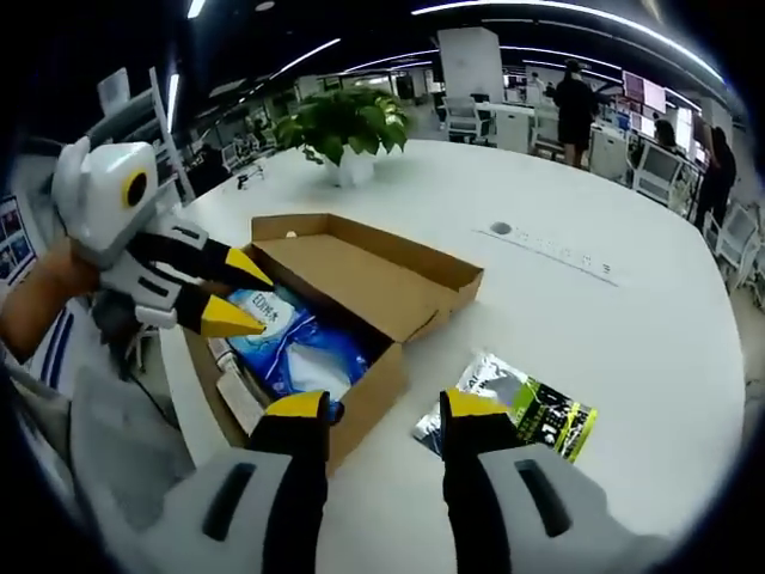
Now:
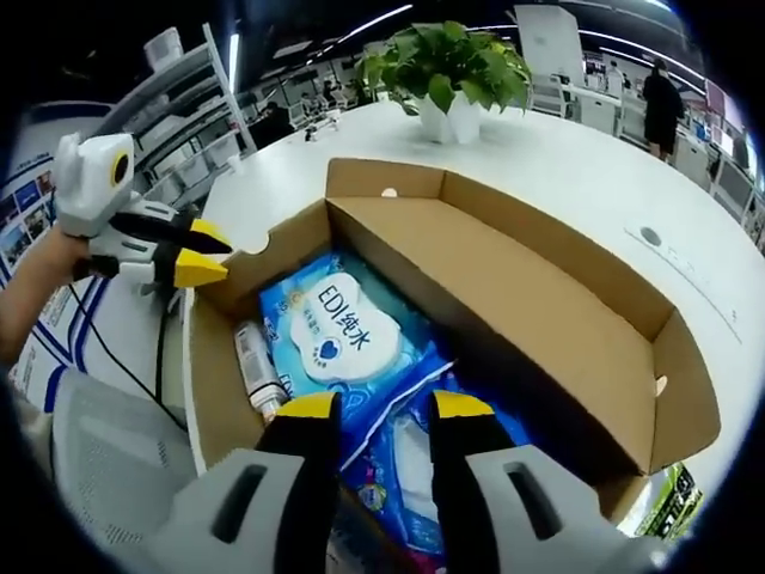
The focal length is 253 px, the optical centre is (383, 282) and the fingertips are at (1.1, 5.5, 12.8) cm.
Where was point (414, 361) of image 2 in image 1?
[297, 318]
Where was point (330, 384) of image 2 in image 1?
[260, 343]
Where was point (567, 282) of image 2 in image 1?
[400, 272]
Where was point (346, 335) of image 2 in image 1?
[266, 316]
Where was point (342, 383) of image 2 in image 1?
[266, 341]
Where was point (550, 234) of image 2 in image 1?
[395, 246]
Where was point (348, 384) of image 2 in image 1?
[269, 340]
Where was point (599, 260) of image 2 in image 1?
[427, 255]
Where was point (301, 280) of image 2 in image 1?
[241, 293]
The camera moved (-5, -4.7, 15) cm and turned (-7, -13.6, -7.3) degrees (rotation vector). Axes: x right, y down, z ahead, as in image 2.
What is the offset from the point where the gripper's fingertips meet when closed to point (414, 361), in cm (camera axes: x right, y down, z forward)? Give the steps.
Same point in image 1: (297, 318)
Lens distortion: small
Corrected for the turn = (297, 318) rotated by (7, 13.6, 7.3) degrees = (359, 279)
Shift in y = 279 − 361 = -82 px
Pixels from centre = 279 − 282 = -3 px
Depth = (focal length × move down − pixels from centre × move ahead) ÷ shift = (253 × (-4.7) − (-3) × 15) ÷ (-82) = (-1189.1 − (-45)) ÷ (-82) = -1144.1 ÷ (-82) = 14.0 cm
Right of the camera ≈ 1.8 cm
Down from the camera ≈ 4.5 cm
Offset = (right, down, depth) − fingertips = (1.8, 4.5, 14.0) − (1.1, 5.5, 12.8) = (0.7, -1.0, 1.2) cm
Would closing now pinch that exact spot? maybe
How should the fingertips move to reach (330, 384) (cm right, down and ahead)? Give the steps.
Same point in image 1: (260, 343)
Lens distortion: small
Corrected for the turn = (260, 343) rotated by (7, 13.6, 7.3) degrees = (325, 297)
Shift in y = 297 − 384 = -87 px
Pixels from centre = 297 − 282 = 15 px
Depth = (focal length × move down − pixels from centre × move ahead) ÷ shift = (253 × (-4.7) − 15 × 15) ÷ (-87) = (-1189.1 − 225) ÷ (-87) = -1414.1 ÷ (-87) = 16.3 cm
Right of the camera ≈ -3.7 cm
Down from the camera ≈ 7.1 cm
Offset = (right, down, depth) − fingertips = (-3.7, 7.1, 16.3) − (1.1, 5.5, 12.8) = (-4.8, 1.6, 3.5) cm
Would closing now pinch that exact spot? no
